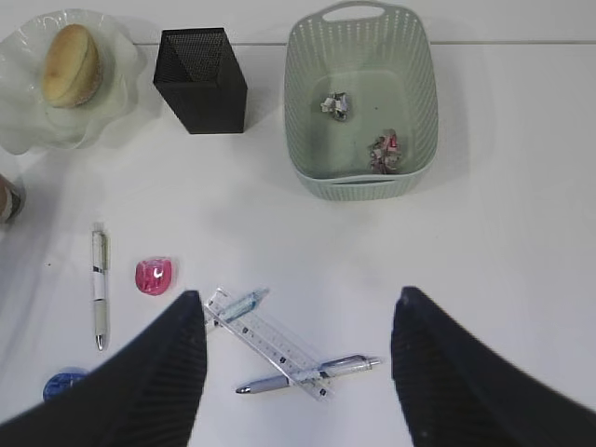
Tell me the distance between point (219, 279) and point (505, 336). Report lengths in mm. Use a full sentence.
As the crow flies, point (219, 279) to point (505, 336) is 302mm.
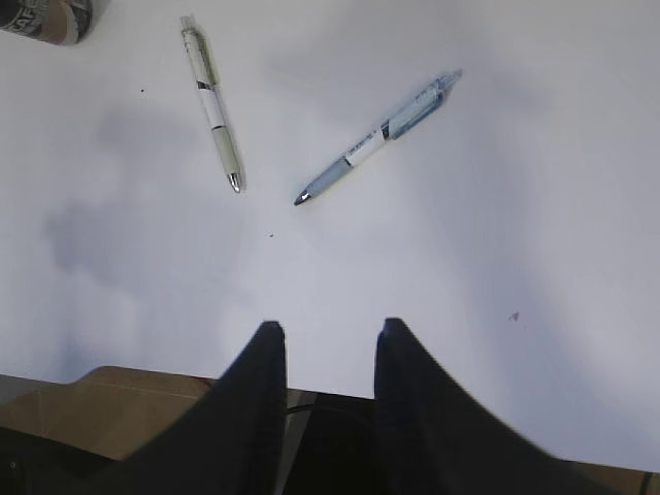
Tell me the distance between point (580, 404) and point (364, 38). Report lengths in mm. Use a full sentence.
As the crow flies, point (580, 404) to point (364, 38) is 291mm.
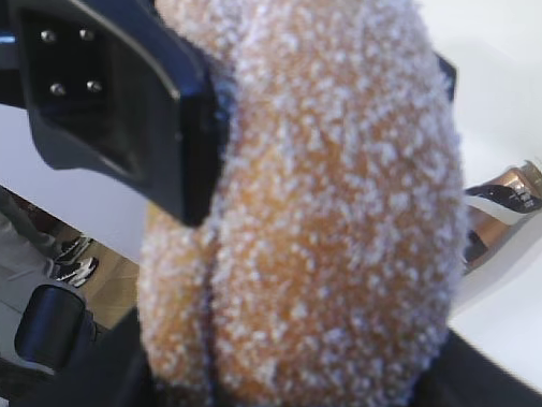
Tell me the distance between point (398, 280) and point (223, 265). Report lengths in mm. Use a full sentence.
As the crow flies, point (398, 280) to point (223, 265) is 23mm.
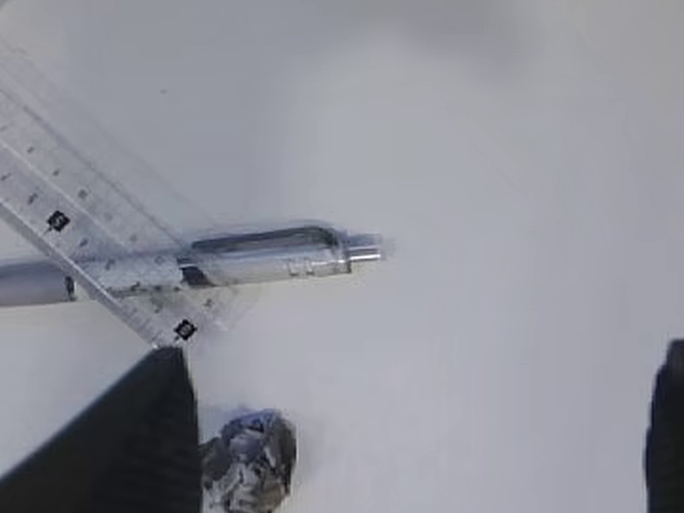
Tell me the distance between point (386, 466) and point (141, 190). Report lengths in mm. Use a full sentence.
As the crow flies, point (386, 466) to point (141, 190) is 118mm.
